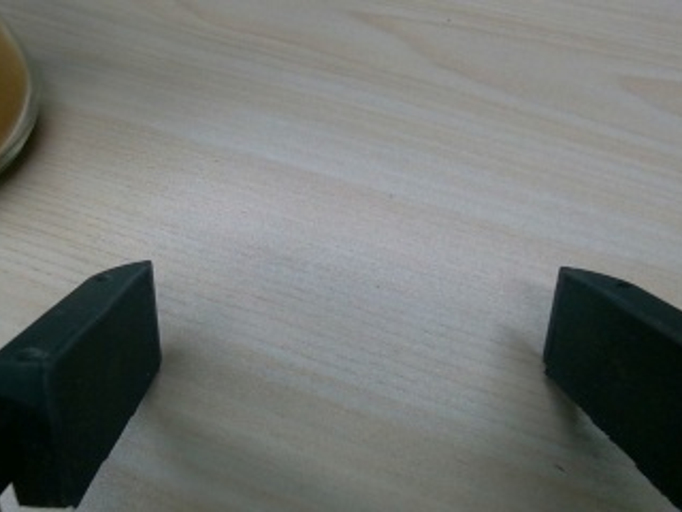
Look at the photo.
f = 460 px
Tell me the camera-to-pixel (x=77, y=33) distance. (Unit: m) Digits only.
0.113
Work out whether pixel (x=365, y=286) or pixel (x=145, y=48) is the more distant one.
pixel (x=145, y=48)
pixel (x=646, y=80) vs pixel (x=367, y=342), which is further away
pixel (x=646, y=80)
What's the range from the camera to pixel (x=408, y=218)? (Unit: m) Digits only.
0.090
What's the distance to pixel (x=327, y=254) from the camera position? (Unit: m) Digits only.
0.086
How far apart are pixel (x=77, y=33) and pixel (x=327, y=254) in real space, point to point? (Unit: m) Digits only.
0.090
